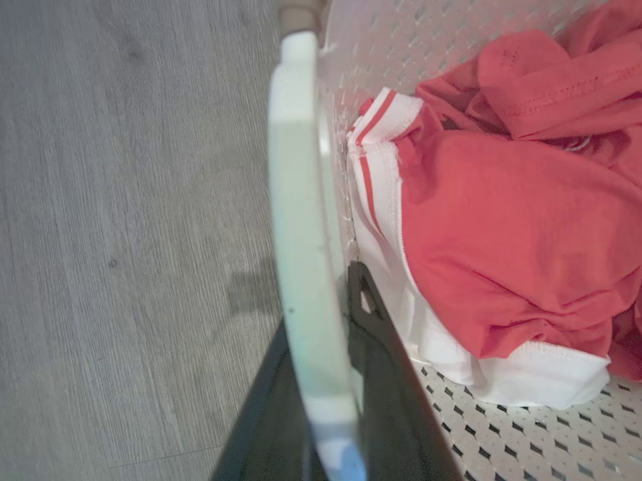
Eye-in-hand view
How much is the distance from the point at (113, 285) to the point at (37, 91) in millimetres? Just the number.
255
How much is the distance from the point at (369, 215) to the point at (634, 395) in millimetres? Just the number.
176
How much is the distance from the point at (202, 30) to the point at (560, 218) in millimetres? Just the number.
429
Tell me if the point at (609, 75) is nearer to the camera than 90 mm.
No
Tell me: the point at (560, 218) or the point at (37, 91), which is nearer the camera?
point at (560, 218)
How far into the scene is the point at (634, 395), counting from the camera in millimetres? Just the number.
160
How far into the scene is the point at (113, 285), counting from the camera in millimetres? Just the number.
393
